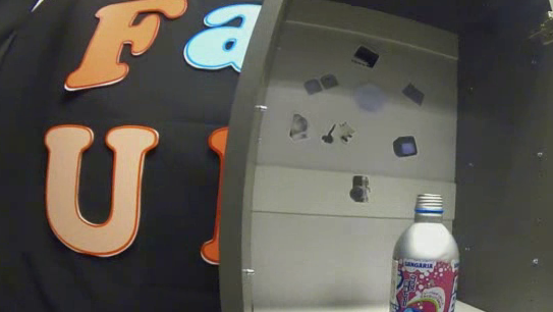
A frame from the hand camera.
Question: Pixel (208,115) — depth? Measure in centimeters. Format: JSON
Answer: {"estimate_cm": 68.2}

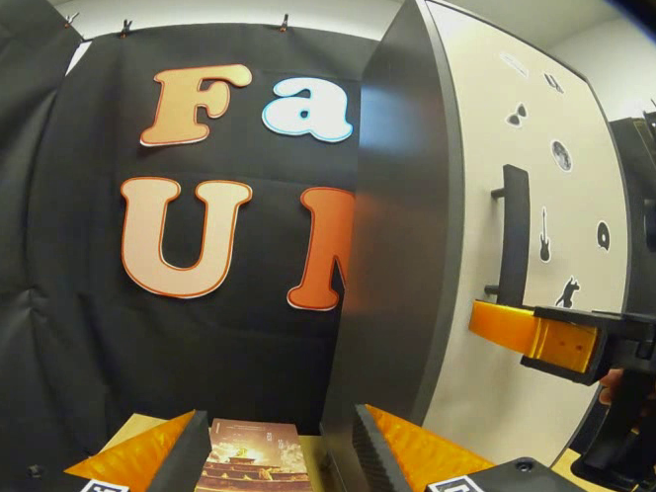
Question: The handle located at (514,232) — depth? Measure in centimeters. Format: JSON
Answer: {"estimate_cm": 23.5}

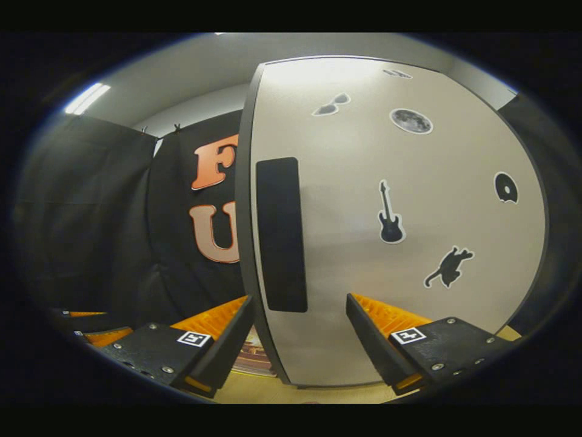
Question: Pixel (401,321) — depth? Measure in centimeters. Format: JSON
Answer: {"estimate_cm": 8.6}

